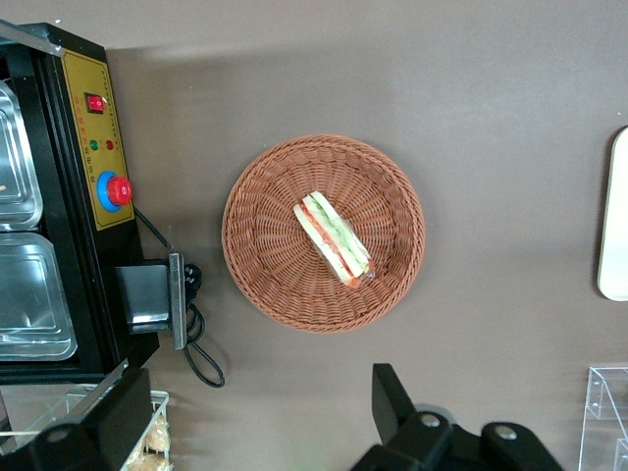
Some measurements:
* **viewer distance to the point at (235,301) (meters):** 0.64
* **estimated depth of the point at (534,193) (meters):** 0.56
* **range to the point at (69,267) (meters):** 0.50
